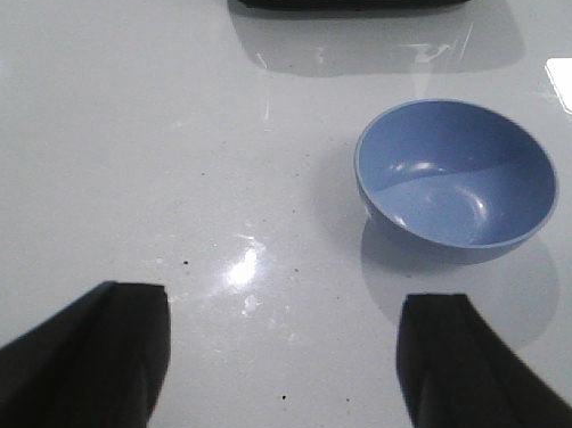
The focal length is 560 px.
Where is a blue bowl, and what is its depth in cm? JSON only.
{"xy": [457, 183], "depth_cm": 43.3}
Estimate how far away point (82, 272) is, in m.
0.388
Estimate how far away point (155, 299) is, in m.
0.107
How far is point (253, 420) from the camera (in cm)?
32.7
